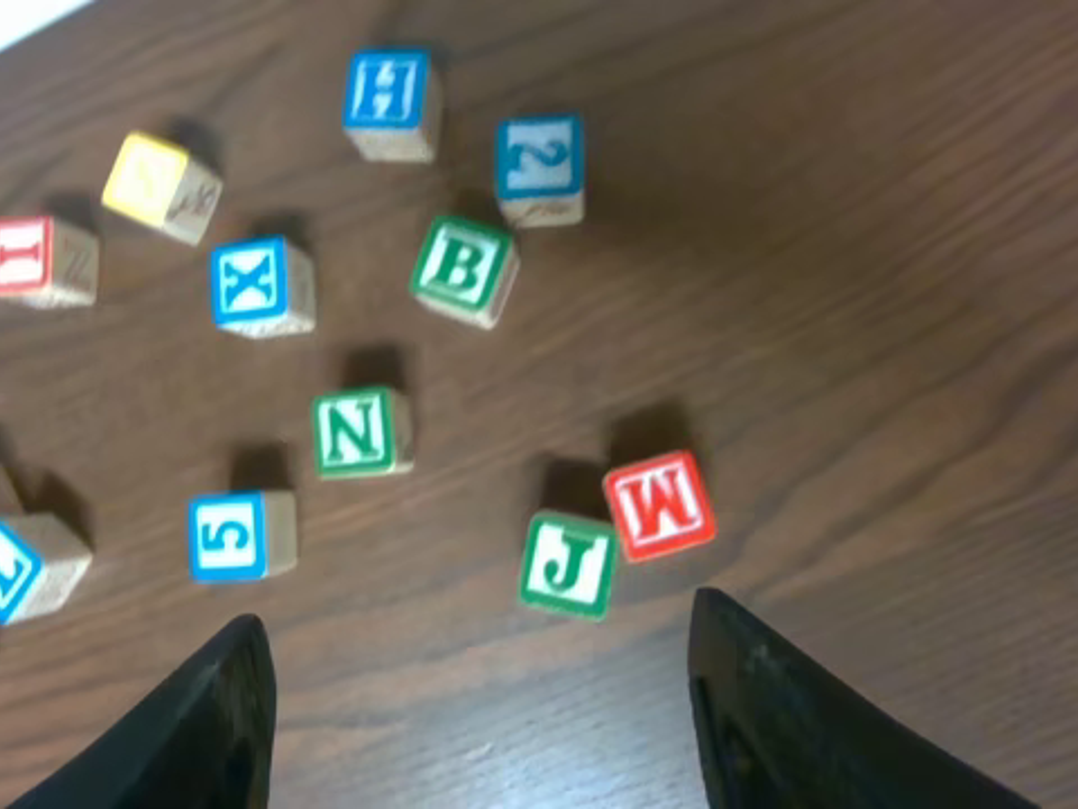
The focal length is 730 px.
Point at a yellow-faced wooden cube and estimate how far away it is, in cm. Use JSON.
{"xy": [165, 189], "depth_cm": 28.8}
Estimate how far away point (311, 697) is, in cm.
29.0
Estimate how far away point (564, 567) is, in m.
0.25
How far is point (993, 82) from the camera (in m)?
0.26
